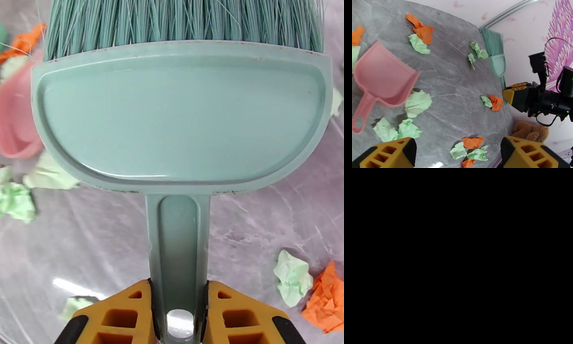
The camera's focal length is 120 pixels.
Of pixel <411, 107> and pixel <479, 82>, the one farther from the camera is pixel <479, 82>.
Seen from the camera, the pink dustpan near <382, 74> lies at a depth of 21 centimeters.
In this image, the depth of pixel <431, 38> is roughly 36 centimeters.
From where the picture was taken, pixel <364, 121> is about 13 centimeters away.
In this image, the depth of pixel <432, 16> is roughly 41 centimeters.
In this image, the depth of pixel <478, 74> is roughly 49 centimeters.
